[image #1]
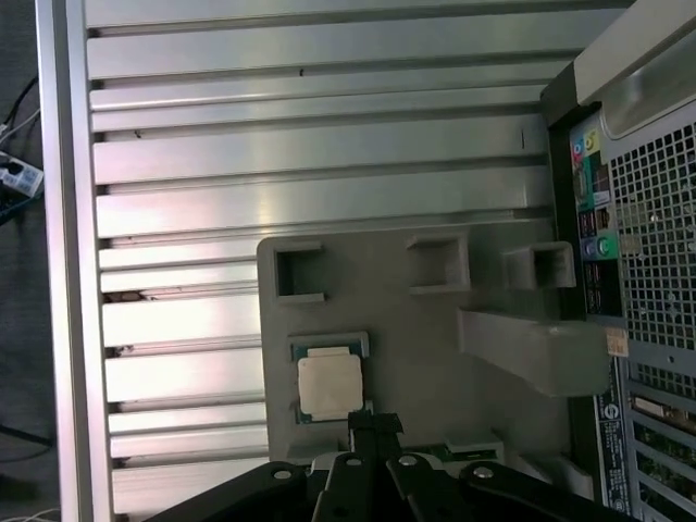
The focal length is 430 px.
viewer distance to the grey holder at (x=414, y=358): 0.307 m
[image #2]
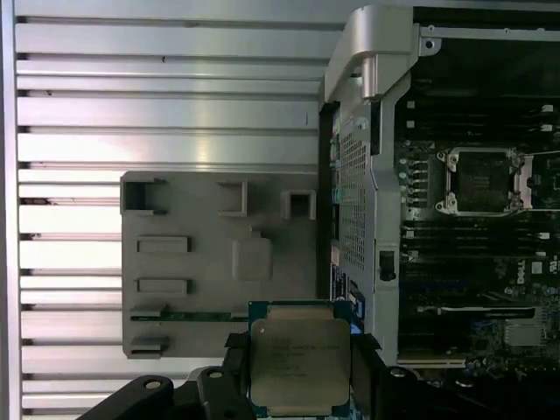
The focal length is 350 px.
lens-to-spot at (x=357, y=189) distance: 0.273 m
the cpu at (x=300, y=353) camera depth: 0.143 m
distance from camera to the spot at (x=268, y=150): 0.388 m
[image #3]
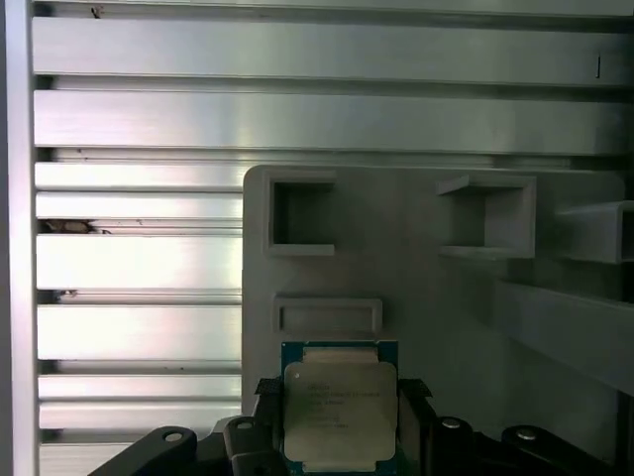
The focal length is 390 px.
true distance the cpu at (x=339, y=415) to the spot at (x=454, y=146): 0.160 m
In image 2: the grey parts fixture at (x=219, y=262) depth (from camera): 0.383 m
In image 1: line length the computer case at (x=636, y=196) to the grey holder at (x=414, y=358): 0.170 m
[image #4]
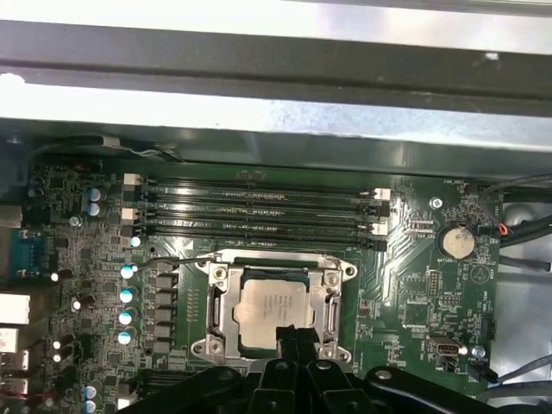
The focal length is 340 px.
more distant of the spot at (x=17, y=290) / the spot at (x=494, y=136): The spot at (x=17, y=290)
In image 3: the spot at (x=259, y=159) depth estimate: 0.221 m
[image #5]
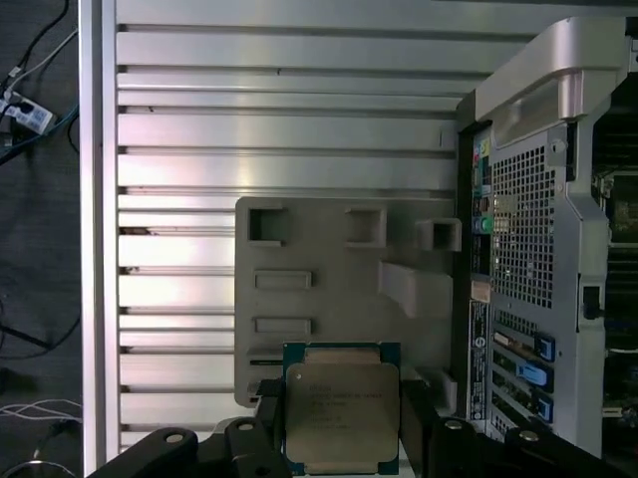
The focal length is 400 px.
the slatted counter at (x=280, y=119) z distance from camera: 0.389 m
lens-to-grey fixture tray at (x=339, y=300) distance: 0.389 m
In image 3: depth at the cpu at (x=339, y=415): 0.141 m
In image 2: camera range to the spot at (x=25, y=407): 0.389 m
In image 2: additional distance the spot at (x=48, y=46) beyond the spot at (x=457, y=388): 0.271 m
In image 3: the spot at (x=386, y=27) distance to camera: 0.220 m
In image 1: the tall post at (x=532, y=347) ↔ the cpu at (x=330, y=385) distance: 0.150 m
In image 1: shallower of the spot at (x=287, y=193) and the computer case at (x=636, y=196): The computer case at (x=636, y=196)
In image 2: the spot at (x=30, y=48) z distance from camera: 0.375 m
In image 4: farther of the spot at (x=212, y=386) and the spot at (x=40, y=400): The spot at (x=40, y=400)
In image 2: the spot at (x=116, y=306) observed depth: 0.388 m
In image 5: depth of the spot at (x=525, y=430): 0.104 m
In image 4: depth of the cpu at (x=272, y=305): 0.214 m
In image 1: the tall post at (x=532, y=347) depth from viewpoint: 0.179 m
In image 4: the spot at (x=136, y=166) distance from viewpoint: 0.219 m
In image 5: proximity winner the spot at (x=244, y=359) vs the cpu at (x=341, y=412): The cpu at (x=341, y=412)
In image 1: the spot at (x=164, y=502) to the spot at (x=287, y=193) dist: 0.241 m
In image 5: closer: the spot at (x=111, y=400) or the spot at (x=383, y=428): The spot at (x=383, y=428)
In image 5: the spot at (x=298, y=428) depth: 0.142 m
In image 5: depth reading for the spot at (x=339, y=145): 0.391 m
